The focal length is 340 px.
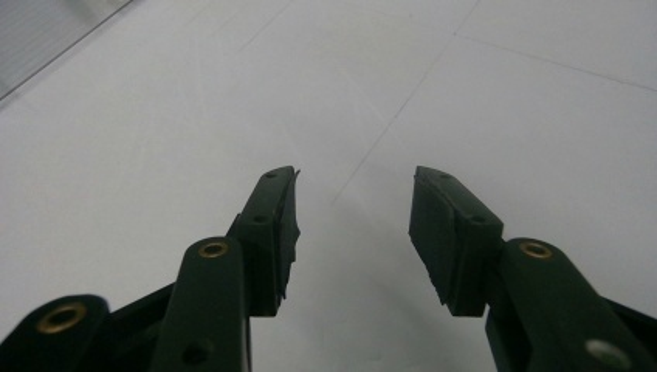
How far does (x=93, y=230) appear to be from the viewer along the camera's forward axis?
0.17 meters

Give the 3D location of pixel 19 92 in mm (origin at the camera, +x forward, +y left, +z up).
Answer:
(241, 221, 68)

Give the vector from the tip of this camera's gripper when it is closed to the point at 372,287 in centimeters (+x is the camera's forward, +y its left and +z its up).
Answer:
(3.0, -1.0, -3.4)

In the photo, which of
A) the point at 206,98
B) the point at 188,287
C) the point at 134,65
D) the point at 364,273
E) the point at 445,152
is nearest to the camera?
the point at 188,287

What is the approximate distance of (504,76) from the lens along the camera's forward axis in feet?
0.61

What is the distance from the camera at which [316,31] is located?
0.743ft

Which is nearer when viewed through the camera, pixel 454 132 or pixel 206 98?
pixel 454 132

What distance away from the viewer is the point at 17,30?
0.28 m

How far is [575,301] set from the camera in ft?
0.18

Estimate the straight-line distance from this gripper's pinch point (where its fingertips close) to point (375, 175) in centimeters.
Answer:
5.9

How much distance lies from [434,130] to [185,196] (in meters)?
0.14

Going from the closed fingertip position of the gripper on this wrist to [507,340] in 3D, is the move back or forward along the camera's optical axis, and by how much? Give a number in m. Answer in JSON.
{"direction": "back", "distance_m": 0.049}

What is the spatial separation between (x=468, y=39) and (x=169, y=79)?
19.4 cm

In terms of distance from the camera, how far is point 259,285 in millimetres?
77

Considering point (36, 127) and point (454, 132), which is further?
point (36, 127)

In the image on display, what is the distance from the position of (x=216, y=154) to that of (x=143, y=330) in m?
0.14

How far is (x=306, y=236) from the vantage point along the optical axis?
157mm

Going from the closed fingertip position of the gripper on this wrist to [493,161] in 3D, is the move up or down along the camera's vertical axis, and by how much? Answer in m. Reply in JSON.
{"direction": "up", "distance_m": 0.020}

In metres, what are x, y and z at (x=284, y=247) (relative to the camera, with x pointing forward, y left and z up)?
(0.082, 0.010, -0.015)

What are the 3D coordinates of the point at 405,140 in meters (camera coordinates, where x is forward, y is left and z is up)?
(0.175, -0.041, 0.024)

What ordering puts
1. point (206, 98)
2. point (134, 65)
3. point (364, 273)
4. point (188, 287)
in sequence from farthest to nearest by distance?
point (134, 65) → point (206, 98) → point (364, 273) → point (188, 287)

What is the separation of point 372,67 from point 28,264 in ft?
0.70

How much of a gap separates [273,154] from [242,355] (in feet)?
0.46

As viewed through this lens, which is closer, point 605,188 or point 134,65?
point 605,188

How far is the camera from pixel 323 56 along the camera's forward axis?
0.21 metres

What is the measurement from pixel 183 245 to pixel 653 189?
0.706 ft

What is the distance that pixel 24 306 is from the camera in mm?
160
